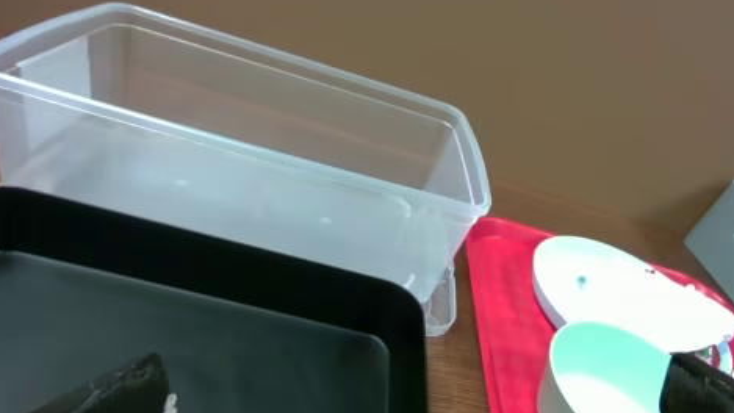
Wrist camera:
Q: Hey, which is nearer the camera, point (601, 363) or point (484, 118)?
A: Point (601, 363).
Q: Roughly how far is point (484, 118) from point (423, 35) in the actual scene, in millimetres?
A: 121 mm.
Q: the depth at point (730, 382), in millimetres?
A: 73 mm.
Q: I need the actual distance from point (622, 348) to point (75, 387), not the on-screen one. Use millimetres.
A: 331 mm.
Q: What's the distance to point (528, 369) from the camera position, in millimetres?
A: 354 mm.
